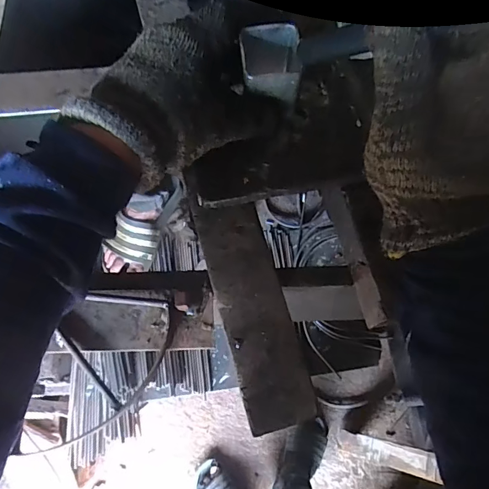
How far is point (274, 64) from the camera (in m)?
0.294
